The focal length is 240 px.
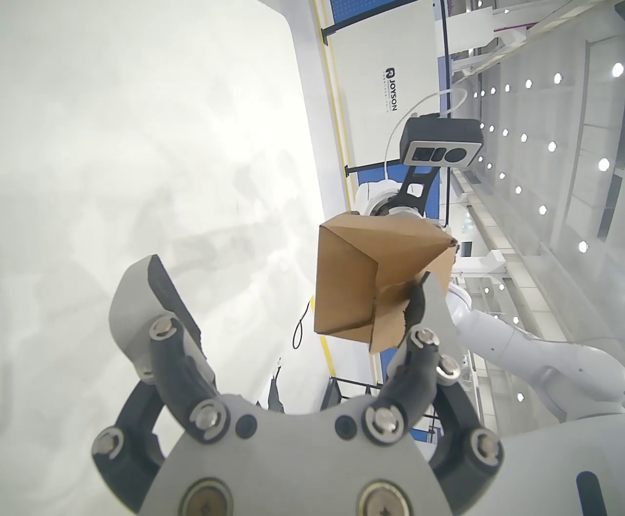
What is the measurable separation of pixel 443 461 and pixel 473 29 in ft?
18.375

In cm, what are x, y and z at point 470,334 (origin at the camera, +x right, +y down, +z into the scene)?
(33.6, 14.2, 44.3)

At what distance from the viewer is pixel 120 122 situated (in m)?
0.196

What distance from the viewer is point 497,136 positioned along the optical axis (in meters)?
5.161

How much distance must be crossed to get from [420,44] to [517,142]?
14.325 feet

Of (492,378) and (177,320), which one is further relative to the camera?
(492,378)

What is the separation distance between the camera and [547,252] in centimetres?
436.8

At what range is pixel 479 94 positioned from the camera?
5141 mm

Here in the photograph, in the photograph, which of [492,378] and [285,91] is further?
[492,378]

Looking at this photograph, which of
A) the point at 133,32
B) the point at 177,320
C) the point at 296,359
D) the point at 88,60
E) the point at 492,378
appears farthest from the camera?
the point at 492,378

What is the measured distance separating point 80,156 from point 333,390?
2643 millimetres

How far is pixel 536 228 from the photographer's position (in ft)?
15.006

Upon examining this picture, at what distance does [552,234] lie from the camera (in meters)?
4.208

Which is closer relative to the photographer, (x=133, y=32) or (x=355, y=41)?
(x=133, y=32)

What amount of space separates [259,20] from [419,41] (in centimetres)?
265.4

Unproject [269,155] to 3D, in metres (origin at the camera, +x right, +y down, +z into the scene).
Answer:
(-0.052, -0.190, 0.412)

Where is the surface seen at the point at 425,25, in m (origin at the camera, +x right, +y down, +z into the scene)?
(1.172, -2.188, 1.970)

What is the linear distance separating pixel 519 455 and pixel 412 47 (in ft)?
9.973

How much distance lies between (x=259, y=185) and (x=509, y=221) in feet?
22.661

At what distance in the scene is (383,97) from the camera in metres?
2.395

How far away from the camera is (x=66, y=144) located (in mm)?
161

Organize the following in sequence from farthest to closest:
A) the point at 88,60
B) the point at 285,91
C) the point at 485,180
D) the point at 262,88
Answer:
1. the point at 485,180
2. the point at 285,91
3. the point at 262,88
4. the point at 88,60

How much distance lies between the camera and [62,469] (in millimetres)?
150
